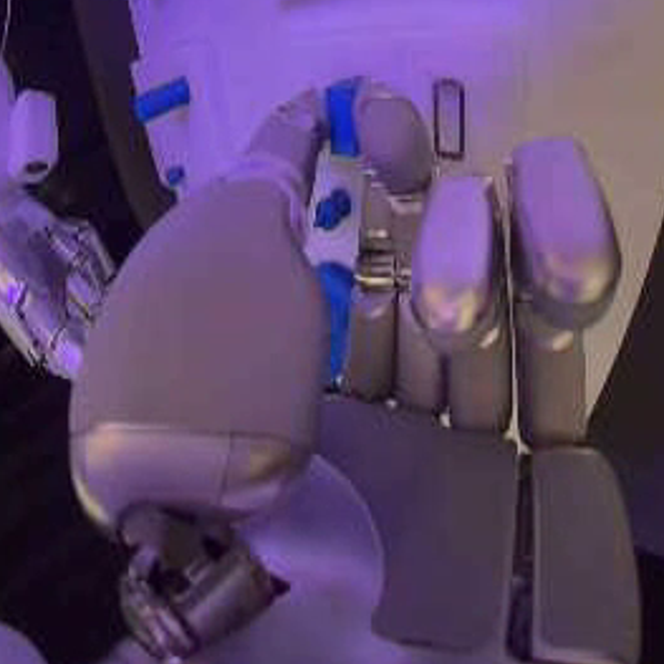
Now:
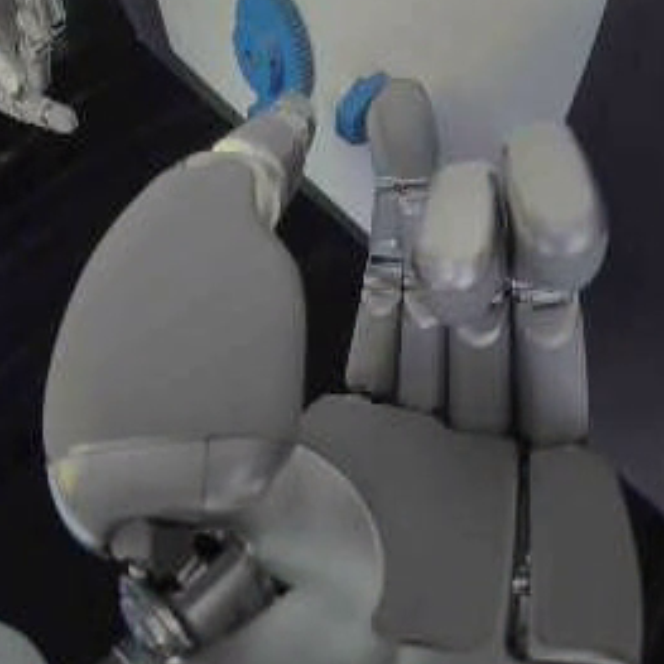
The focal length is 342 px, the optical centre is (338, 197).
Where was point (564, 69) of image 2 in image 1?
[611, 339]
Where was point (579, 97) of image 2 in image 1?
[622, 352]
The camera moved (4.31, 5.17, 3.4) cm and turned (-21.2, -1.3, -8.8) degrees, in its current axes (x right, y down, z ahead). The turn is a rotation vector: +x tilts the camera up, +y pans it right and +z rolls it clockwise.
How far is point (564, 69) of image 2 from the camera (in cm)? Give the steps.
In image 1: (611, 339)
Lens distortion: too large to triangulate
Depth by eye ≈ 8.6 cm
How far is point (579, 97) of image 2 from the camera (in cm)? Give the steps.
In image 1: (622, 352)
Lens distortion: too large to triangulate
Depth by eye ≈ 8.5 cm
